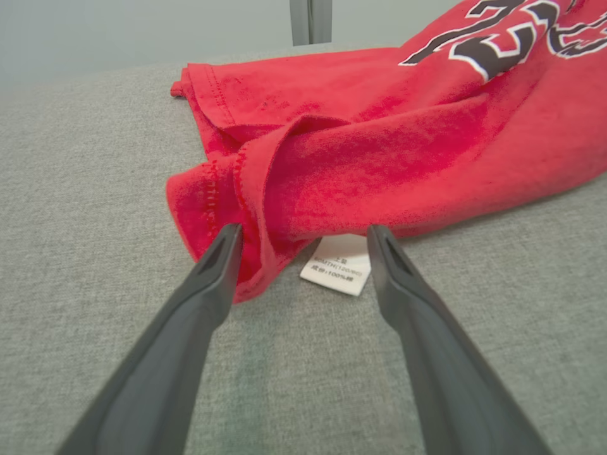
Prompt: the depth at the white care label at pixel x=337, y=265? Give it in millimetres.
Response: 133

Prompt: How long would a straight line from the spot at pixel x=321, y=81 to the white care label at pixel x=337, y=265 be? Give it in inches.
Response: 5.2

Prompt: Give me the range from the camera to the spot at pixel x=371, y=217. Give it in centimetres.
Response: 12.5

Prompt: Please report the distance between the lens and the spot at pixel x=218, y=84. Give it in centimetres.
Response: 20.8

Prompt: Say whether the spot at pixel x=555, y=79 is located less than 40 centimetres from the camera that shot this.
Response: yes

